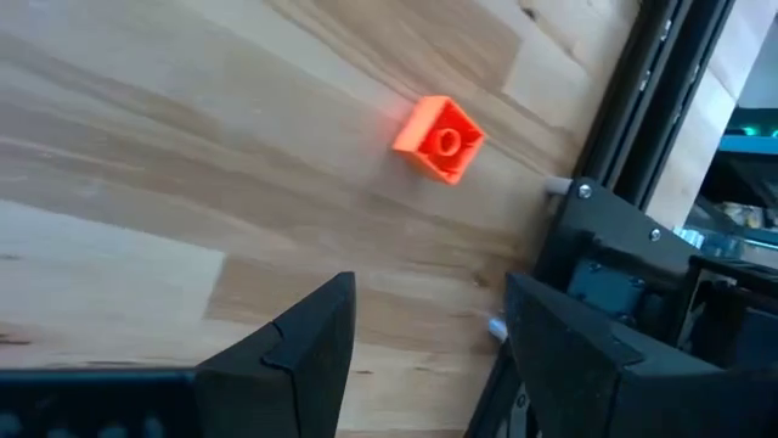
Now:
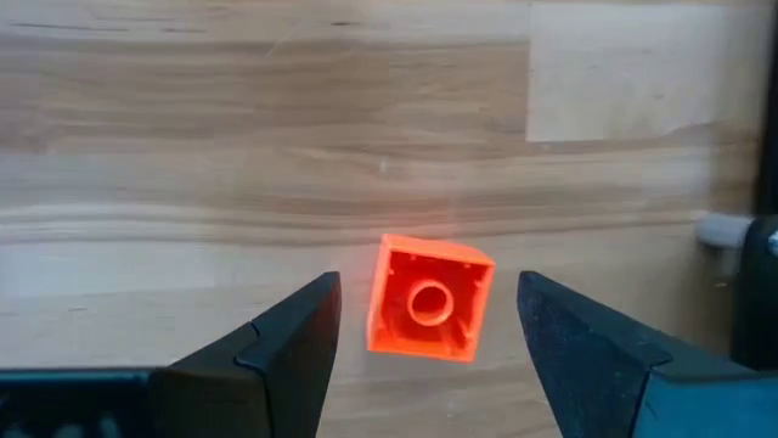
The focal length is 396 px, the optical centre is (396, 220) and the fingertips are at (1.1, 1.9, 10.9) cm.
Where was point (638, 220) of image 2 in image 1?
[525, 162]
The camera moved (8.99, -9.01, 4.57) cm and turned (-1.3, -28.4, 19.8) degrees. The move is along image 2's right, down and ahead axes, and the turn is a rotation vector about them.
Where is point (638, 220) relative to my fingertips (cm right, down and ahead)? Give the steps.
In image 1: (525, 162)
Lens distortion: small
Without the rotation = (525, 162) rotated by (1.3, 28.4, -19.8) degrees = (763, 34)
Parallax in y = 34 - 220 = -186 px
Pixels from centre = 34 - 220 = -186 px
Depth = (focal length × move down - pixels from centre × move ahead) / parallax = (396 × (-9.01) - (-186) × 4.57) / (-186) = (-3567.96 - (-850.02)) / (-186) = -2717.94 / (-186) = 14.6 cm
Right of the camera = (x - centre x) × depth / focal length = (638 - 396) × 14.6 / 396 = 8.9 cm
Down from the camera = (y - centre y) × depth / focal length = (220 - 220) × 14.6 / 396 = 0.0 cm
From the fingertips = (right, down, depth) - fingertips = (8.9, 0.0, 14.6) - (1.1, 1.9, 10.9) = (7.8, -1.9, 3.7) cm
Between the fingers? no
